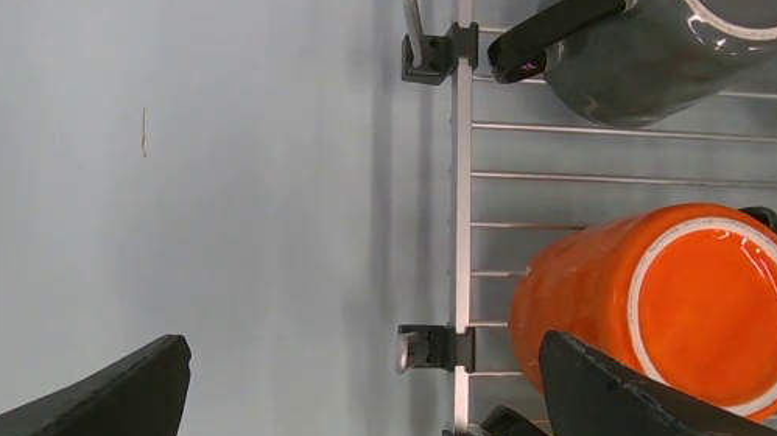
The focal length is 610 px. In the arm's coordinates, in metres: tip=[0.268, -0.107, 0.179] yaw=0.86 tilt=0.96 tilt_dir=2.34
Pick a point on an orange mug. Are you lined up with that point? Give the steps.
Orange mug: pixel (692, 293)
Where the gripper would land, going straight down: (322, 330)
Gap right in the image ≈ 0.122 m
Gap up in the image ≈ 0.015 m
Image right, in the arm's axes = (cos(yaw), sin(yaw)) = (cos(0.86), sin(0.86)) = (0.652, 0.758)
Image up, in the arm's axes = (-sin(yaw), cos(yaw)) = (-0.758, 0.652)
Move = gap right × image right + gap up × image up = 0.122 × (0.652, 0.758) + 0.015 × (-0.758, 0.652) = (0.068, 0.102) m
New position = tip + move = (0.268, -0.107) + (0.068, 0.102) = (0.336, -0.005) m
Length of the move = √(0.068² + 0.102²) = 0.123 m
Lined up (within 0.02 m)? 0.123 ≥ 0.02, so no
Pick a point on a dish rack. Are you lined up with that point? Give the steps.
Dish rack: pixel (539, 175)
Where the gripper would land, going straight down: (322, 330)
Gap right in the image ≈ 0.117 m
Gap up in the image ≈ 0.083 m
Image right, in the arm's axes = (cos(yaw), sin(yaw)) = (cos(0.86), sin(0.86)) = (0.652, 0.758)
Image up, in the arm's axes = (-sin(yaw), cos(yaw)) = (-0.758, 0.652)
Move = gap right × image right + gap up × image up = 0.117 × (0.652, 0.758) + 0.083 × (-0.758, 0.652) = (0.013, 0.143) m
New position = tip + move = (0.268, -0.107) + (0.013, 0.143) = (0.281, 0.036) m
Length of the move = √(0.013² + 0.143²) = 0.144 m
Lined up (within 0.02 m)? 0.144 ≥ 0.02, so no
